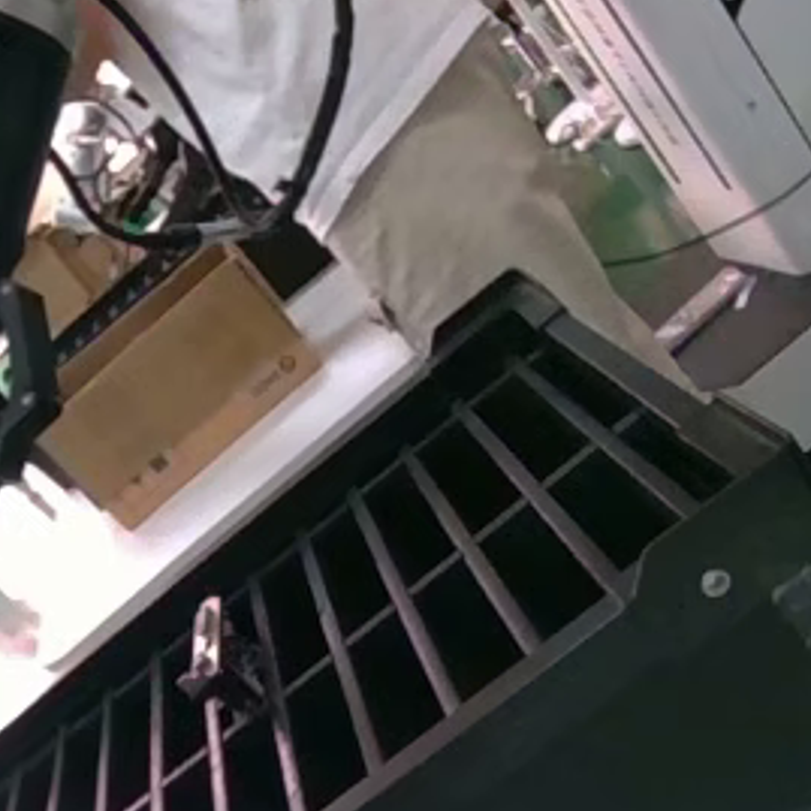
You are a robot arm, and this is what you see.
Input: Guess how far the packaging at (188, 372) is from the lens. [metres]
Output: Its depth is about 1.357 metres.
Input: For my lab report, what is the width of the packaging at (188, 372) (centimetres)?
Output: Approximately 31.1 centimetres.
